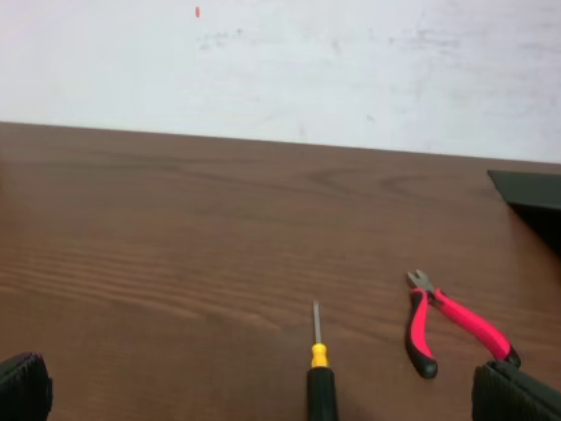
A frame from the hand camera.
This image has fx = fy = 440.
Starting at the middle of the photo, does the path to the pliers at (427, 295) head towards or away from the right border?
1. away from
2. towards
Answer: 2
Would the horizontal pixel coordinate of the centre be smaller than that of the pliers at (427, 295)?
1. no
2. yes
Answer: 2
